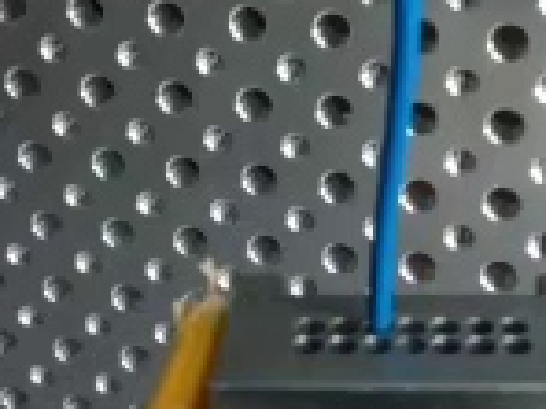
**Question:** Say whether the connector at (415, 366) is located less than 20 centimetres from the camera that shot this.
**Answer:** yes

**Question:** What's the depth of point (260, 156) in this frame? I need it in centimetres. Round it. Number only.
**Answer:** 27

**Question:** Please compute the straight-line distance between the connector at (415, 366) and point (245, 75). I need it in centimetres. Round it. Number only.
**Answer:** 17

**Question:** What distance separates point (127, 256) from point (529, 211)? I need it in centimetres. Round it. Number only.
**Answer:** 11

